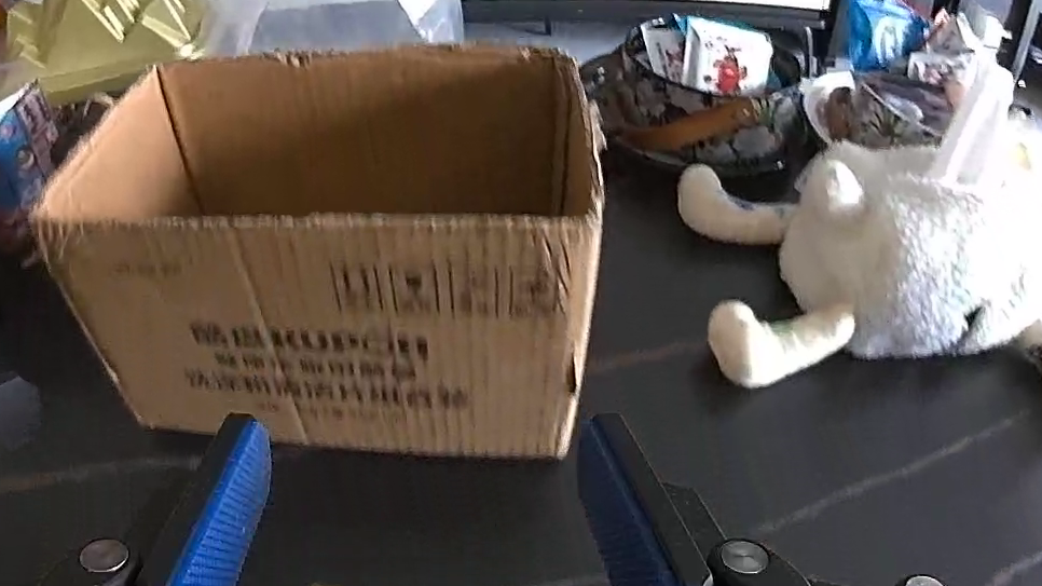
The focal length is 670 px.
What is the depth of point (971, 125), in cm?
28.9
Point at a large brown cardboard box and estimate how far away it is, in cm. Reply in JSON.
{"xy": [356, 250], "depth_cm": 23.1}
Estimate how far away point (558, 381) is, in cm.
26.7
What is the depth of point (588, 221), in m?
0.216
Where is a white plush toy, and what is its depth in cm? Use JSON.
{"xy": [895, 260], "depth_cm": 29.2}
